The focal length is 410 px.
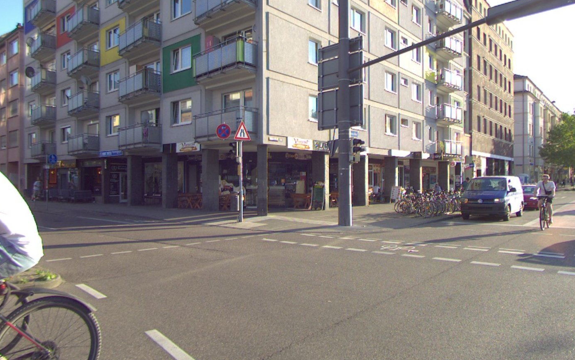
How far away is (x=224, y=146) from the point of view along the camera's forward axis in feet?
64.4

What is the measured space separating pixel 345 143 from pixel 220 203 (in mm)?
10701

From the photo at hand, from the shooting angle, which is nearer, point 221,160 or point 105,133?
point 221,160

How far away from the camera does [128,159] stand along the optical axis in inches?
985

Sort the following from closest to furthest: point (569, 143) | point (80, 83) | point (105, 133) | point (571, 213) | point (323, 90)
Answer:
point (323, 90) < point (571, 213) < point (105, 133) < point (80, 83) < point (569, 143)

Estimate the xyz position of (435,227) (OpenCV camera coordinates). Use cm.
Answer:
(510, 160, 1474)

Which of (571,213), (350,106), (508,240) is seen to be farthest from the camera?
(571,213)

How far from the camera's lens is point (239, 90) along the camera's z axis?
19627mm

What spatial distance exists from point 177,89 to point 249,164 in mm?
6398

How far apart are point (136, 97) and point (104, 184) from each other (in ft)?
23.8

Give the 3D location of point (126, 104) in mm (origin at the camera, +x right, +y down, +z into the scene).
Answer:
(-10083, -4557, 24876)

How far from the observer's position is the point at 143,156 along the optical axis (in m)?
27.9

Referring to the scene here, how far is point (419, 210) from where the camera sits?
20328 mm

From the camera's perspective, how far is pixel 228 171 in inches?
950

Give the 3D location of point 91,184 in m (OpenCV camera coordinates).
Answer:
(-14.78, 0.36, 29.77)

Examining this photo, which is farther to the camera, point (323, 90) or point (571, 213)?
point (571, 213)

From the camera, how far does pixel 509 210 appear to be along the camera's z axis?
18.3m

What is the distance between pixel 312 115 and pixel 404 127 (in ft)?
35.6

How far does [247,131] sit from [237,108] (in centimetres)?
144

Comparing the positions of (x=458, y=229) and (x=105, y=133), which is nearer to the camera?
(x=458, y=229)

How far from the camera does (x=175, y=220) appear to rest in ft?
57.6

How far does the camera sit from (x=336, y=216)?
1828 cm

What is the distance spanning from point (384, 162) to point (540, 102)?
55.1m
